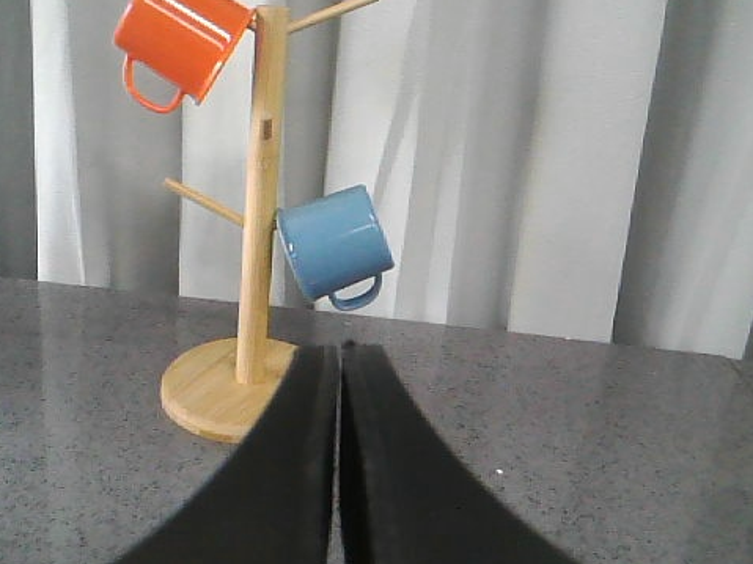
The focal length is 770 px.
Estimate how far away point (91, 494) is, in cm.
48.0
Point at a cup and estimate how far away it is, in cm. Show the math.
Position in the image: (335, 247)
Edges: (292, 267), (384, 236)
Size in pixels = √((384 - 292)² + (267 - 236)²) = 97 px
Actual size ≈ 6.8 cm
Depth = focal length × actual size / size in pixels = 770 × 6.8 / 97 = 54.0 cm
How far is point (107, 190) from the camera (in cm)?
72.8
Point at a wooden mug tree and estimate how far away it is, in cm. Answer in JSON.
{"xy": [217, 388], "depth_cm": 57.7}
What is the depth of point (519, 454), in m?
0.553
